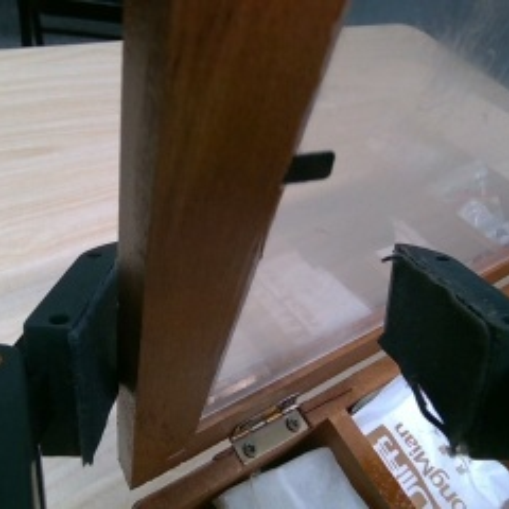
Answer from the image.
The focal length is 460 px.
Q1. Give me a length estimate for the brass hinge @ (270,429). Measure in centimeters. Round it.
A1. 2 cm

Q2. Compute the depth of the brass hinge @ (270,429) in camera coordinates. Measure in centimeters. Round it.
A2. 14 cm

